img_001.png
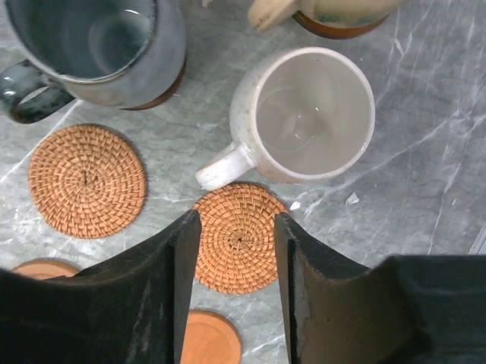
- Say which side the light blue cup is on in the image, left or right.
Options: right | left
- left
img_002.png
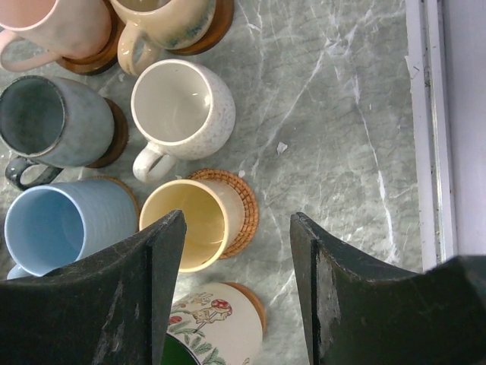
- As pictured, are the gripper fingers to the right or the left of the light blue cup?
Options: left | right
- right
